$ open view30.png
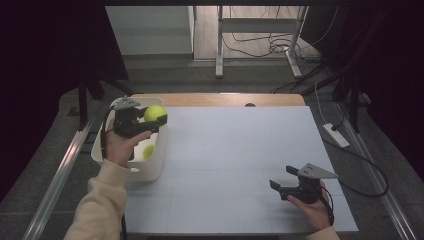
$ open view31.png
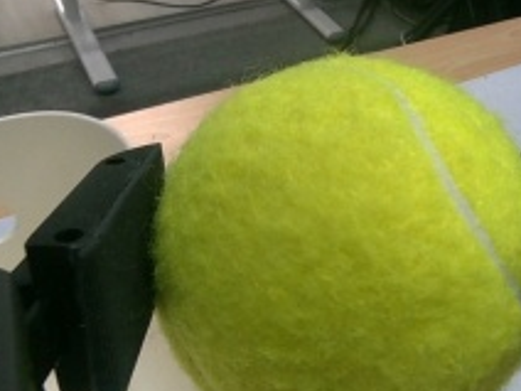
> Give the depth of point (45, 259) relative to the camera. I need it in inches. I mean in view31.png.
approximately 3.1 inches
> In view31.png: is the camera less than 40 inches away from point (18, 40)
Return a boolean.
false
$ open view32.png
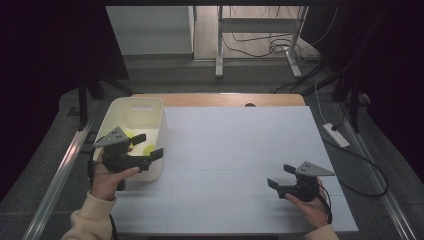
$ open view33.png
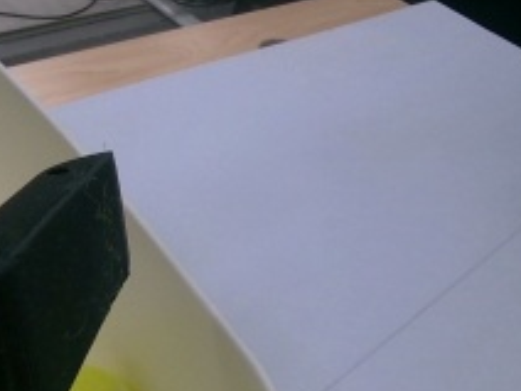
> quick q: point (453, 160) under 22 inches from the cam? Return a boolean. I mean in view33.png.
true
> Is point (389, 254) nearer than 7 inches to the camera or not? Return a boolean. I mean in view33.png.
false
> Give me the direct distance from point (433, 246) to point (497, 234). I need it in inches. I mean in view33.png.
approximately 2.3 inches
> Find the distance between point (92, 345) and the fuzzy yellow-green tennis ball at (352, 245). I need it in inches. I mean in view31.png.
approximately 1.6 inches
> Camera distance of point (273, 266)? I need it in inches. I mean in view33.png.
approximately 13.1 inches
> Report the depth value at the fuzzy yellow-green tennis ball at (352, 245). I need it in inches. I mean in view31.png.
approximately 2.9 inches
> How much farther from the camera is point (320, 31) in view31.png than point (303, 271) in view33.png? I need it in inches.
61.6 inches
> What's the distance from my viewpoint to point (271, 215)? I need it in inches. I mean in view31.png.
approximately 3.1 inches
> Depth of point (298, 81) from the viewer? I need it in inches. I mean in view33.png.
approximately 19.8 inches
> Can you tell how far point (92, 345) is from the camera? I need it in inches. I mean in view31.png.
approximately 3.2 inches
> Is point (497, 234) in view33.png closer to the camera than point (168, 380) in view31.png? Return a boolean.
false
